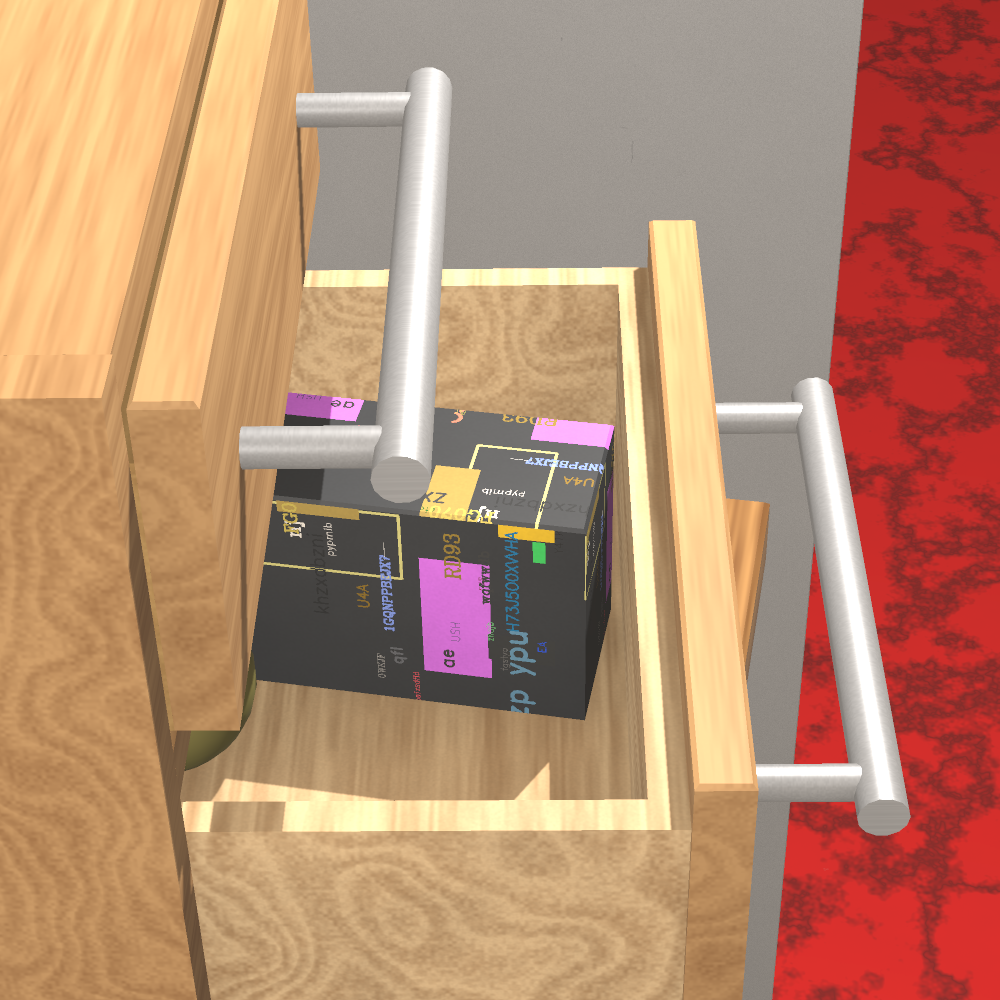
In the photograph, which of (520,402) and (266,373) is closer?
(266,373)

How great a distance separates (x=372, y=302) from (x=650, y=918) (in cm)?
20.3

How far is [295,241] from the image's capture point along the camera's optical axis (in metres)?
0.51

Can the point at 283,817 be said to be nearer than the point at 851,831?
Yes

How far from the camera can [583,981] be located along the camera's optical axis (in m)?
0.46

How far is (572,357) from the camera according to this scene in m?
0.59

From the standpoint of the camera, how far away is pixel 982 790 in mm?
1636

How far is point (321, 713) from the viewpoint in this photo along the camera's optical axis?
0.54 m

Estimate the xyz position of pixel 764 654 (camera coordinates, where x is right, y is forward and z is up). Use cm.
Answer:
(14.0, 118.1, -8.2)

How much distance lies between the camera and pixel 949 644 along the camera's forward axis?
1760 millimetres

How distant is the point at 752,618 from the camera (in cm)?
72.5

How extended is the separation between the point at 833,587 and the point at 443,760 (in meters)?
0.10

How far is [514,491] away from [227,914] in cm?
12.2

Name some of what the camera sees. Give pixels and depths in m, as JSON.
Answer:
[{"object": "box", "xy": [445, 566], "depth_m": 0.513}]

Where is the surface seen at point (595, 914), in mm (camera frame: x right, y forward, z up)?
(19, 443, -82)

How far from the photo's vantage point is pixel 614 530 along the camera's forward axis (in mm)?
592

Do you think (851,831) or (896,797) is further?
(851,831)

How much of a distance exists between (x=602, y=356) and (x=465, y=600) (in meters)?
0.10
